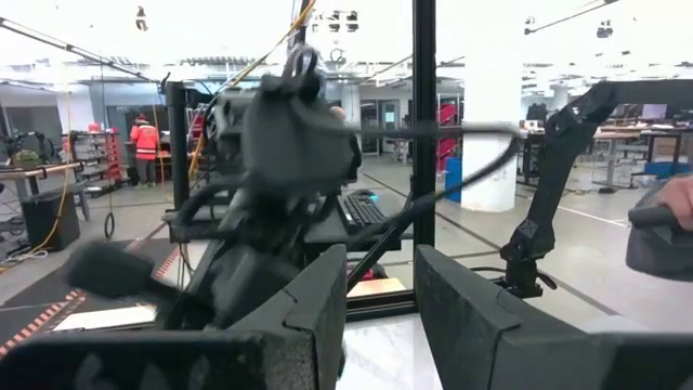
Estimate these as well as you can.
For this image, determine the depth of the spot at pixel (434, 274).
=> I'd estimate 0.08 m.
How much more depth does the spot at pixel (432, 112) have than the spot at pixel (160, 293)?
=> Something like 0.41 m.
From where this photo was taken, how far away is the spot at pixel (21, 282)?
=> About 2.73 m from the camera.
